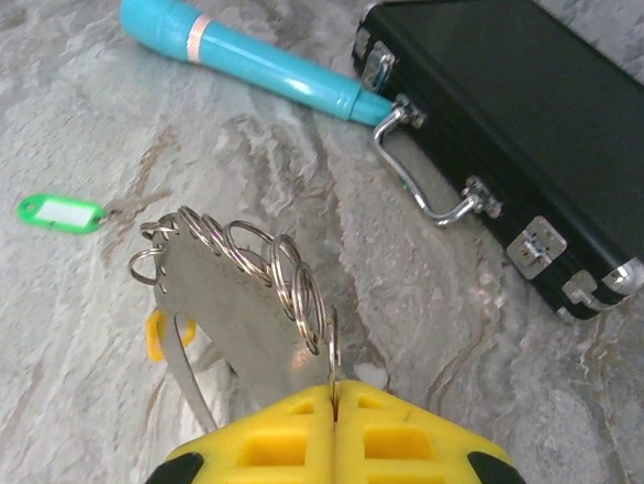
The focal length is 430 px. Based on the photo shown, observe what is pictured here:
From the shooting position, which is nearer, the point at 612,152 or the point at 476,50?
the point at 612,152

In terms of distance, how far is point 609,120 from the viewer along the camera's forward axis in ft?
1.05

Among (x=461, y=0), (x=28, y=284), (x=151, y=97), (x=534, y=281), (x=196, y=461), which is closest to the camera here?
(x=196, y=461)

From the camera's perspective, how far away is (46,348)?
0.707ft

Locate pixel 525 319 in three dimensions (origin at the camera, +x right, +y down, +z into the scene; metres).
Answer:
(0.135, 0.051, 0.280)

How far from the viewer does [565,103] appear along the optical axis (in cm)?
32.4

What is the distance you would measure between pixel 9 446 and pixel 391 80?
13.29 inches

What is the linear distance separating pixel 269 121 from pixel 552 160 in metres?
0.21

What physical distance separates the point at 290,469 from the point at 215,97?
0.34 metres

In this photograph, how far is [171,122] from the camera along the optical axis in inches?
12.78

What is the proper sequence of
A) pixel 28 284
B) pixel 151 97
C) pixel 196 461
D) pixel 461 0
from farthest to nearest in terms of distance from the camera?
pixel 461 0 → pixel 151 97 → pixel 28 284 → pixel 196 461

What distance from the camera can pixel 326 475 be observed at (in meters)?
0.06

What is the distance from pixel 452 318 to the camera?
270 millimetres

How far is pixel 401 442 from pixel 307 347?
3.7cm

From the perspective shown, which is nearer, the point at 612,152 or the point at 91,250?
the point at 91,250

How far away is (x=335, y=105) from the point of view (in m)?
0.34

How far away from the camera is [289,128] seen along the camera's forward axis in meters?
0.34

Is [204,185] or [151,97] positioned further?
[151,97]

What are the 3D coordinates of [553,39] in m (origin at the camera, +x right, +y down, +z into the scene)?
(0.213, -0.186, 0.388)

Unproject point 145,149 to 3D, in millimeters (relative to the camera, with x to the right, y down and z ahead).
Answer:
(-124, -65, 304)

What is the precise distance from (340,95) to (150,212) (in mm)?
172

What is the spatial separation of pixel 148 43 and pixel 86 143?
11.0cm

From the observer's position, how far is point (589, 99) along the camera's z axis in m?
0.34
